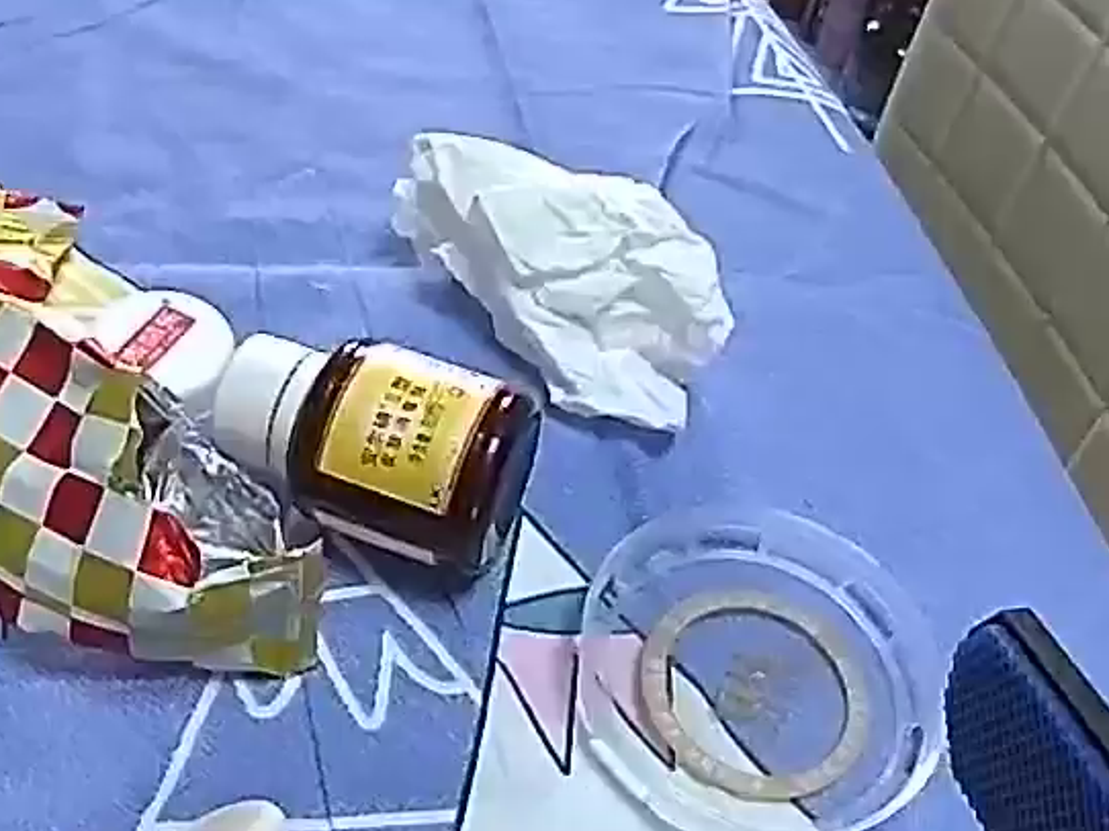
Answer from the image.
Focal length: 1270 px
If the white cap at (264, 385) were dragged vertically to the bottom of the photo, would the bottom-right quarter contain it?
No.

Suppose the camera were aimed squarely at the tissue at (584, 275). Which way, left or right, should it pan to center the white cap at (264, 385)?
Left.

